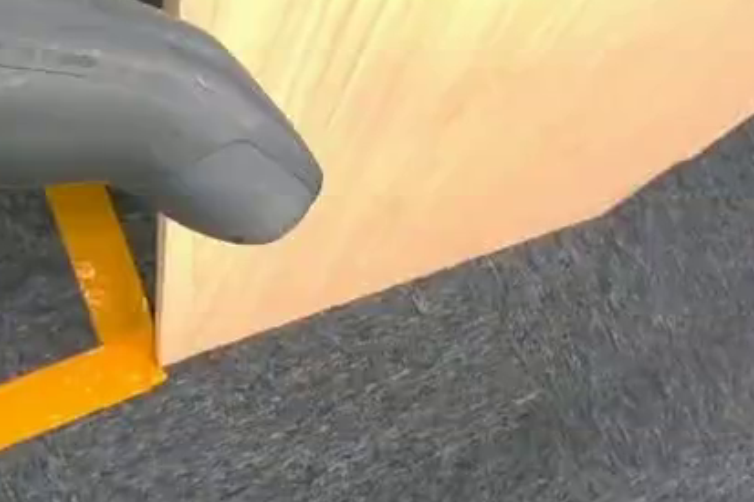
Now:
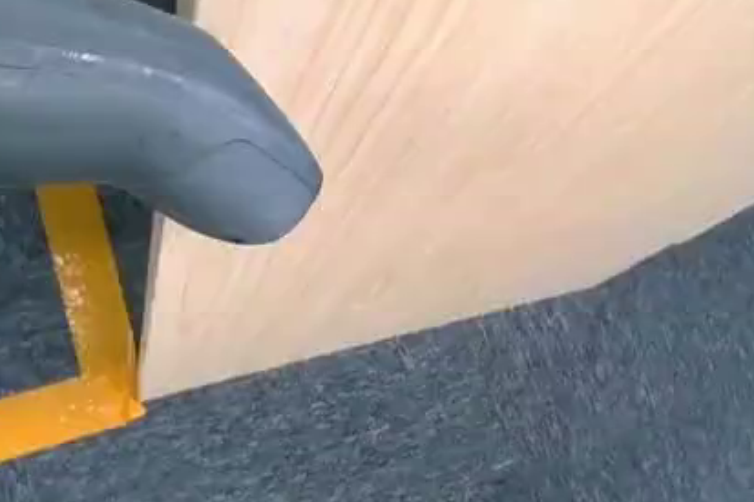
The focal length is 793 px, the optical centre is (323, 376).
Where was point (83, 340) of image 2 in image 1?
[98, 311]
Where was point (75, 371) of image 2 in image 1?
[95, 342]
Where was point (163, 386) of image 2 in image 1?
[181, 350]
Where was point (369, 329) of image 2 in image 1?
[380, 275]
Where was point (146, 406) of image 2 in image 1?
[167, 370]
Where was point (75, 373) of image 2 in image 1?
[95, 344]
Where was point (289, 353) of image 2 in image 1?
[303, 305]
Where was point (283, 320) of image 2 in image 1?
[295, 268]
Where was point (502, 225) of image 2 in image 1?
[504, 150]
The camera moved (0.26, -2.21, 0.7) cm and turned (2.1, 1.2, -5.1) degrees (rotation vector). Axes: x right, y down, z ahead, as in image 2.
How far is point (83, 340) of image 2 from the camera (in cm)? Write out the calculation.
In image 1: (98, 311)
Lens distortion: small
Without the rotation = (98, 311) rotated by (-2.1, -1.2, 5.1) degrees = (86, 319)
Shift in y = 319 - 340 = -21 px
Pixels from centre = 319 - 376 = -57 px
Depth = (focal length × move down - pixels from centre × move ahead) / shift = (793 × (-2.21) - (-57) × 0.7) / (-21) = (-1752.53 - (-39.9)) / (-21) = -1712.63 / (-21) = 81.6 cm
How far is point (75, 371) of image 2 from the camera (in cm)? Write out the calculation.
In image 1: (95, 342)
Lens distortion: small
Without the rotation = (95, 342) rotated by (-2.1, -1.2, 5.1) degrees = (80, 350)
Shift in y = 350 - 371 = -21 px
Pixels from centre = 350 - 376 = -26 px
Depth = (focal length × move down - pixels from centre × move ahead) / shift = (793 × (-2.21) - (-26) × 0.7) / (-21) = (-1752.53 - (-18.2)) / (-21) = -1734.33 / (-21) = 82.6 cm
